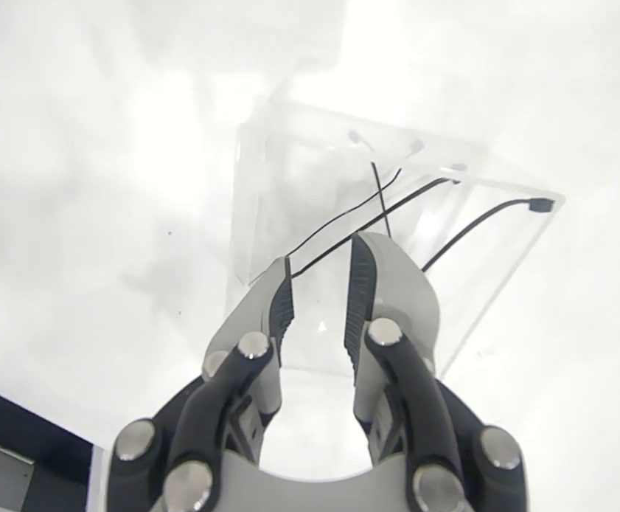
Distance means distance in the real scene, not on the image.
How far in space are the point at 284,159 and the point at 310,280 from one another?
0.060m

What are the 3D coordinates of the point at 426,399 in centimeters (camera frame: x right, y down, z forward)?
(2.6, 3.1, 7.1)

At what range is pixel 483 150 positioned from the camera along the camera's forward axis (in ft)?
0.411

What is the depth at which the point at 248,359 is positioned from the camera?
8.3 cm

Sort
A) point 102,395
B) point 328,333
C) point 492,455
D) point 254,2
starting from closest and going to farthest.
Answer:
1. point 492,455
2. point 254,2
3. point 328,333
4. point 102,395

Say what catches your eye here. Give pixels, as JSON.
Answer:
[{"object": "clear plastic block", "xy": [301, 173]}]

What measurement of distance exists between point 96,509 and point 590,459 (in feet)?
1.857

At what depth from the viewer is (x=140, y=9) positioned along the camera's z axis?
0.106 metres

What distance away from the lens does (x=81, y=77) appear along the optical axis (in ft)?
0.383

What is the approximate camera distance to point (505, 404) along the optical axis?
0.211 meters

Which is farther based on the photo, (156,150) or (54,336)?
(54,336)

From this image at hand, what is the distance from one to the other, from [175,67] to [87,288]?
119 mm

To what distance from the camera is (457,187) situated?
0.134 metres

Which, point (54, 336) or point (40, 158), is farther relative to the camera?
point (54, 336)

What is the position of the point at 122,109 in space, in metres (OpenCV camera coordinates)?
(-0.069, -0.054, 0.122)

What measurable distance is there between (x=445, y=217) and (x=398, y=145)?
0.127 feet

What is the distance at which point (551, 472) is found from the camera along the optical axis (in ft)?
0.833

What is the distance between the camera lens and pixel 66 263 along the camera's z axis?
0.528 feet
